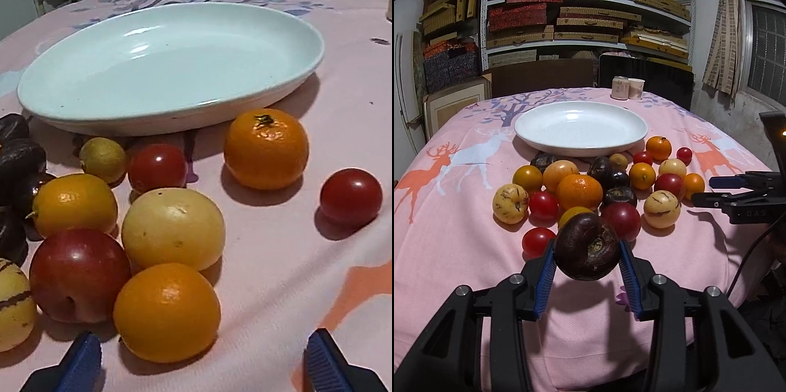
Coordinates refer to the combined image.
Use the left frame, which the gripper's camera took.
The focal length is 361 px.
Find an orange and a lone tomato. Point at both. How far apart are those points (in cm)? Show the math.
Orange: at (266, 148), depth: about 16.6 cm
Lone tomato: at (351, 196), depth: about 15.3 cm
Offset in the image plane: about 4.4 cm
Depth offset = 16.6 - 15.3 = 1.3 cm
Straight-line distance = sqrt(offset in the image plane^2 + depth offset^2) = sqrt(4.4^2 + 1.3^2) = 4.6 cm
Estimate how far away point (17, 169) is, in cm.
17.2
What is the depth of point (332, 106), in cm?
24.0
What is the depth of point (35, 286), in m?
0.13
